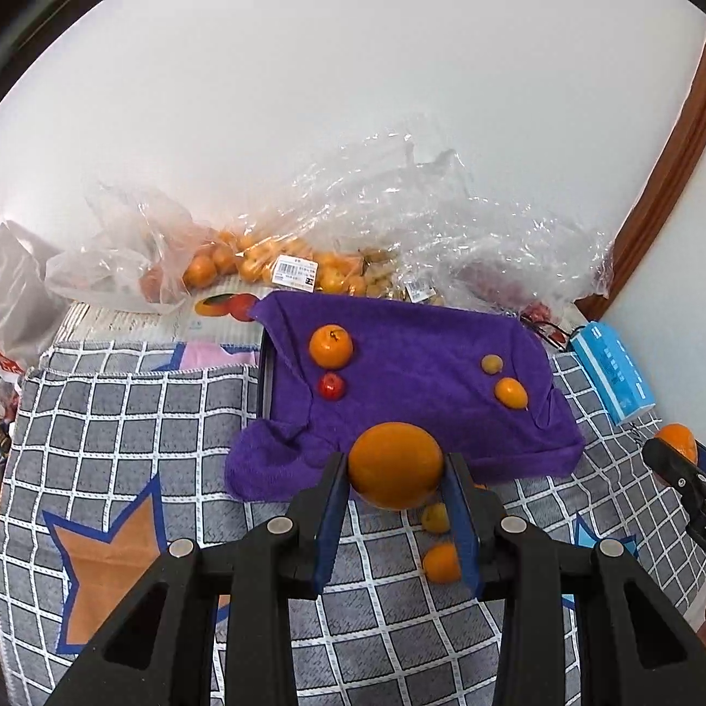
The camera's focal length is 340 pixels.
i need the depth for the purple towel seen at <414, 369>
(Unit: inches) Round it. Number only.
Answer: 14
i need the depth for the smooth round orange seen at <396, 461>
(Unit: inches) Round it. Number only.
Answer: 4
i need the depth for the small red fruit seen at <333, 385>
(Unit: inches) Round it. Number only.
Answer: 12
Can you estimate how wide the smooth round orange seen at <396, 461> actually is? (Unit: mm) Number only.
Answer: 32
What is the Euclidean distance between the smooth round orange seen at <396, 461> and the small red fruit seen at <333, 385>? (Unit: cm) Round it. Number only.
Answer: 20
